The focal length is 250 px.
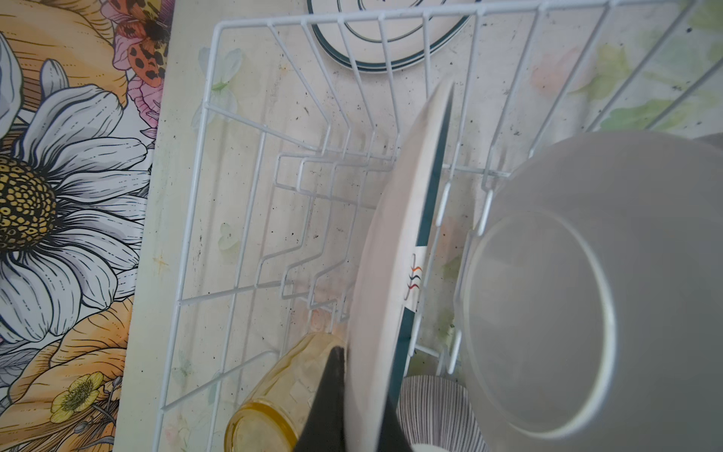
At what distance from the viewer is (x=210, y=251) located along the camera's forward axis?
1.117ft

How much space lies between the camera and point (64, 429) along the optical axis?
37.9cm

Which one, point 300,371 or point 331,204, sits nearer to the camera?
point 300,371

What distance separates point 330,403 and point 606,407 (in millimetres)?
95

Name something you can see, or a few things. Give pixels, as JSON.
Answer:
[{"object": "dish rack", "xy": [194, 188]}, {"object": "plate", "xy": [395, 234]}]

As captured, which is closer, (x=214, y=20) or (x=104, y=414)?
(x=214, y=20)

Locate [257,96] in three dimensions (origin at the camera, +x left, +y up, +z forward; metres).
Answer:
(0.117, 0.139, 0.314)

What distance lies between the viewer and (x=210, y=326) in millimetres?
340

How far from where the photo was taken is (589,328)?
0.09 m

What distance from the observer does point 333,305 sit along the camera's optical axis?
0.27 meters

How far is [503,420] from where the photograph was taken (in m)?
0.13

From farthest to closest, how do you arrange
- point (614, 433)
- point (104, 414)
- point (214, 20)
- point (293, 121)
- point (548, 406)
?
point (104, 414) → point (214, 20) → point (293, 121) → point (548, 406) → point (614, 433)

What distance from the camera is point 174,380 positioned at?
364mm

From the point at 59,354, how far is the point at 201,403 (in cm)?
21.3

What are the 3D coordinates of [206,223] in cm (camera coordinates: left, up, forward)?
(19.7, -0.7, 34.3)

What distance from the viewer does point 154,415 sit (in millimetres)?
379

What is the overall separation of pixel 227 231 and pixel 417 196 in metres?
0.32

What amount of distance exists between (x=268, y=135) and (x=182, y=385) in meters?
0.35
